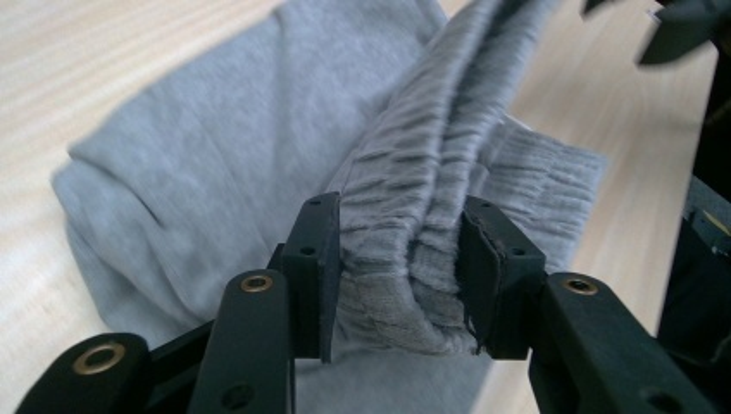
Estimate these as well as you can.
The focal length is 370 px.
- What's the camera depth reading for the ribbed waistband located at (414, 197)?
- 3.8 in
- Compute the depth of the point at (231, 171) in camera coordinates.
- 6.2 in
- Which is closer: the point at (483, 237), the point at (81, 280)?
- the point at (483, 237)
- For this image, determine the depth of the point at (50, 302).
- 5.1 in
- Need depth of the point at (461, 142) from the camera.
- 4.2 in
- Is the separation between the point at (352, 102) and the camera under 4 in? Write 1 for yes and 0 for no.
- 0
- distance from camera to the point at (630, 288)?
- 7.9 in
